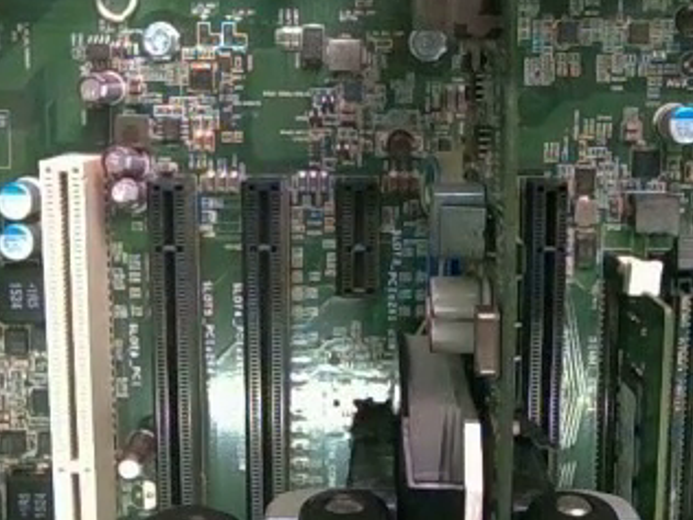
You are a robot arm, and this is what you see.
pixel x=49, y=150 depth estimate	7.6 inches.
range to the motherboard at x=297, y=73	7.4 inches.
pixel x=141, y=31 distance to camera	7.4 inches.
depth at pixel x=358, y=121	7.5 inches.
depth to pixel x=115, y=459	8.0 inches.
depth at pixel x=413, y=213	7.6 inches.
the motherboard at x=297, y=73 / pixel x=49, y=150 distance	2.3 inches.
